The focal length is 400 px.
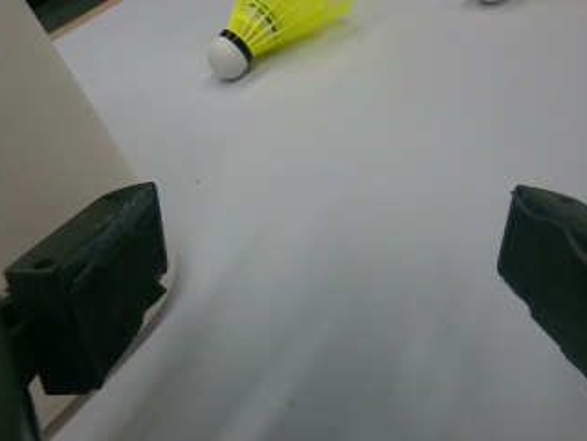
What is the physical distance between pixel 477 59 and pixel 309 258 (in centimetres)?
16.6

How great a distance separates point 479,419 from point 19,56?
0.163m

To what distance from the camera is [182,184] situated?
21.4 centimetres

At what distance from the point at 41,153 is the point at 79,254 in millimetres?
63

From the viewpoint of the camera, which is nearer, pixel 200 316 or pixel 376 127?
pixel 200 316

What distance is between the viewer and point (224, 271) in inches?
6.71

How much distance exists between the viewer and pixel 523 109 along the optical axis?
0.196 metres

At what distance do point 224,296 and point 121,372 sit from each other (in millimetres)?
46

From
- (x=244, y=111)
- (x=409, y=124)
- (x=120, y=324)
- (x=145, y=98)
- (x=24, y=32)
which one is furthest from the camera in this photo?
(x=145, y=98)

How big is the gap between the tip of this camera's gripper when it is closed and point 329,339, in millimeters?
57

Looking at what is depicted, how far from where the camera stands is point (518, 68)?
0.716 feet

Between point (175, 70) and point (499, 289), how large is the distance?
0.269 metres

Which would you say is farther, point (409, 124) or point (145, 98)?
point (145, 98)

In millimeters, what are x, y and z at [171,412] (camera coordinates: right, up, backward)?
(-41, -65, -136)

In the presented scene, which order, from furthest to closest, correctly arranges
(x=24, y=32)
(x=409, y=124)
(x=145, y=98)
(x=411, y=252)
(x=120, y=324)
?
(x=145, y=98) → (x=409, y=124) → (x=411, y=252) → (x=24, y=32) → (x=120, y=324)

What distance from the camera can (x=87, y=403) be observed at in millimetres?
145

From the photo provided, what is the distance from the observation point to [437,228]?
161mm

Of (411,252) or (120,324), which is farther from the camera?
(411,252)

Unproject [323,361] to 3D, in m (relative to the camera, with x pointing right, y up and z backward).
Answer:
(0.010, -0.048, -0.136)

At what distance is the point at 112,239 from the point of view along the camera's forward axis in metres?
0.079

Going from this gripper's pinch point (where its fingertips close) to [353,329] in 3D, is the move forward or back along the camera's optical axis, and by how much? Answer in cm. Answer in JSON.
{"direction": "forward", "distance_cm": 3.4}

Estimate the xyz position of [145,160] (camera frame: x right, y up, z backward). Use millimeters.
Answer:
(-86, 35, -235)

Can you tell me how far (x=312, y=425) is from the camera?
0.405 feet

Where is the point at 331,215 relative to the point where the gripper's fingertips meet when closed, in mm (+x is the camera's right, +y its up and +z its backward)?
(9, -2, -70)

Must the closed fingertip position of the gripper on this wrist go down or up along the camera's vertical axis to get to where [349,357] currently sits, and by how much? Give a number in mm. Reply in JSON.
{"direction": "down", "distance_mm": 51}

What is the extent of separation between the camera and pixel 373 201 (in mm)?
178

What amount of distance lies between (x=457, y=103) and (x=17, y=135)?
7.68 inches
